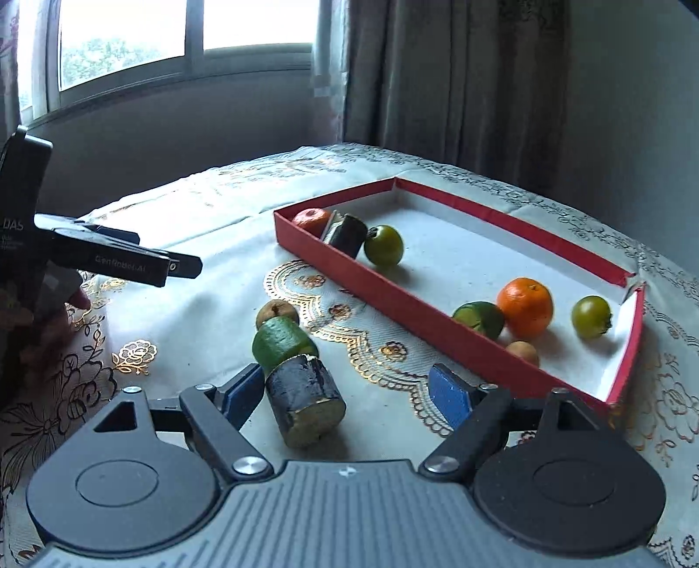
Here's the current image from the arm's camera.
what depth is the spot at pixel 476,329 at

The spot at pixel 476,329 sits about 0.186 meters away.

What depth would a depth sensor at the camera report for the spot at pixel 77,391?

Close to 0.147 meters.

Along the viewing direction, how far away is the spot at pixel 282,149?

Close to 0.919 meters.

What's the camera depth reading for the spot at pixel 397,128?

0.780 meters or so.

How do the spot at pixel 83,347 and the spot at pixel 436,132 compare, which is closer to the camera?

It's the spot at pixel 83,347.

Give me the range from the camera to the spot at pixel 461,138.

Maybe 0.868 meters.

